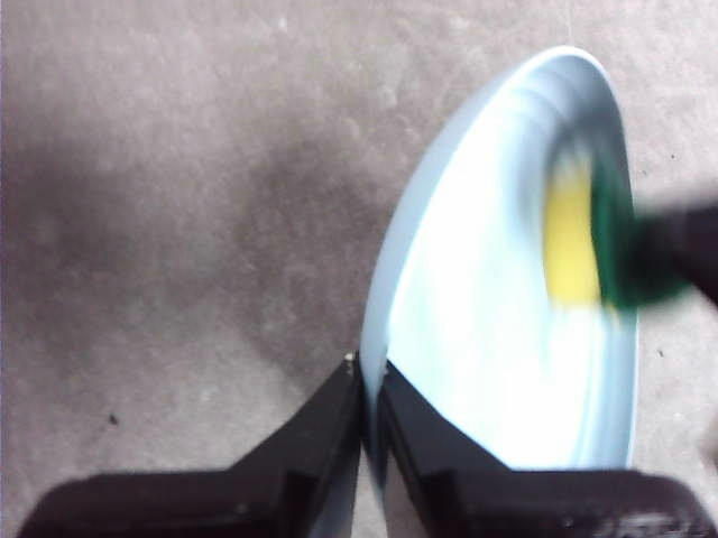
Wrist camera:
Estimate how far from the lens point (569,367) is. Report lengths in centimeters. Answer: 21.3 centimeters
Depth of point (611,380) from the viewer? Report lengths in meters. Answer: 0.234 meters
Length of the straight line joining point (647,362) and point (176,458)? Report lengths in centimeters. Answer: 31.8 centimeters
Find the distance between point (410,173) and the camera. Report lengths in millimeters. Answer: 300 millimeters
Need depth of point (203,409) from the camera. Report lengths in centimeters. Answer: 21.1 centimeters
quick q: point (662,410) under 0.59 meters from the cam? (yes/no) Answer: Yes
